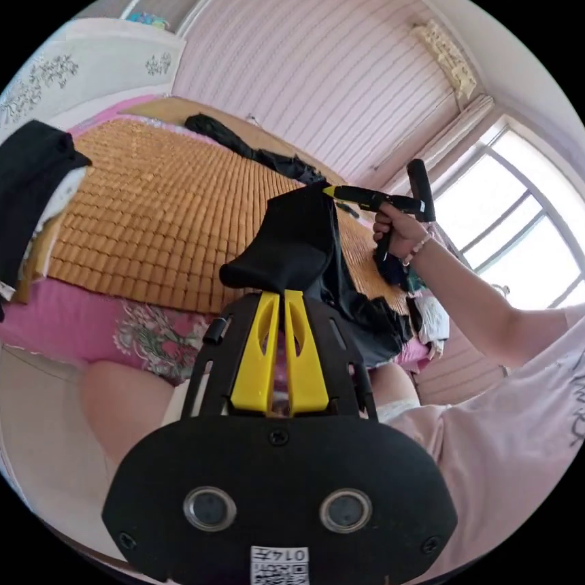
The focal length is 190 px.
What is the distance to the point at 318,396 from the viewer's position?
6.4cm

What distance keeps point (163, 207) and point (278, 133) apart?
7.186ft

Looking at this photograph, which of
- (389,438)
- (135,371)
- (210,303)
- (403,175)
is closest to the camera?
(389,438)

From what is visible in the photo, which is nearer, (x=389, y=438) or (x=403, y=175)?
(x=389, y=438)

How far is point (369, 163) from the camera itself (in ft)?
7.548

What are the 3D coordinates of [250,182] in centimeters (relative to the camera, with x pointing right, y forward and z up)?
(-20.8, 85.1, 54.8)

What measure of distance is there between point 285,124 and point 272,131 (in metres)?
0.185

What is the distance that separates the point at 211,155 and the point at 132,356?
3.247 ft

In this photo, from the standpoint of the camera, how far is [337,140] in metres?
1.996

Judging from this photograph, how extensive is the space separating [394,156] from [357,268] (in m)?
2.502

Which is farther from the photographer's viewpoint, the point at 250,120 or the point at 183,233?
the point at 250,120

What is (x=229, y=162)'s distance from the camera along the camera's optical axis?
0.848m

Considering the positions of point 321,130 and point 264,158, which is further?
point 321,130

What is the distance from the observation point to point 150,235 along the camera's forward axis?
408 mm

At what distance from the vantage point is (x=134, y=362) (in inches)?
11.64

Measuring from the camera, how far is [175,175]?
0.575m

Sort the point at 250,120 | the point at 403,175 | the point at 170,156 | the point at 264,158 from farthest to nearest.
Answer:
the point at 403,175
the point at 250,120
the point at 264,158
the point at 170,156

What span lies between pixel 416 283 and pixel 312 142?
84.10 inches

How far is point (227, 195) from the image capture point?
0.685 meters

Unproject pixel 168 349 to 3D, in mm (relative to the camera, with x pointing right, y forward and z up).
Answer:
(-256, 338, -121)

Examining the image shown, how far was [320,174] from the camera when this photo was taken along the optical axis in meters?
1.492

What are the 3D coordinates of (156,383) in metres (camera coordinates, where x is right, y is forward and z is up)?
(-0.276, 0.308, -0.188)

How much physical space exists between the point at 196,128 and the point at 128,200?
2.939 feet
